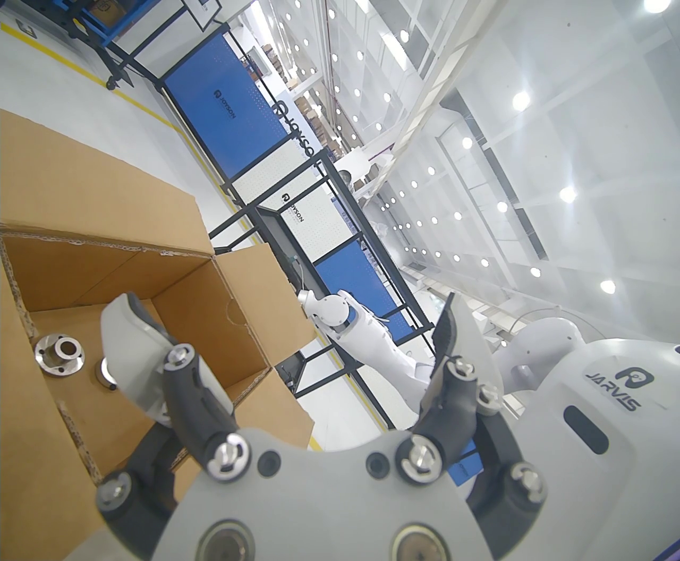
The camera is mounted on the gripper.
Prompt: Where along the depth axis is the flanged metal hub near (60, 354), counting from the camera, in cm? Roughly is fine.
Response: 28 cm

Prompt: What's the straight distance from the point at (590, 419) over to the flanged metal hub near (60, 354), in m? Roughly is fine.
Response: 0.62 m

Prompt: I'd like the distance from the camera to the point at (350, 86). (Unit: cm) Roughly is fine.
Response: 527 cm

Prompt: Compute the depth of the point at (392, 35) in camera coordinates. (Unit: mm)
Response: 3993 mm

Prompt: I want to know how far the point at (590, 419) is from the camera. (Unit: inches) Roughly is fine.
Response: 10 in

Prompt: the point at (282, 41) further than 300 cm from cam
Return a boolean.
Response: true

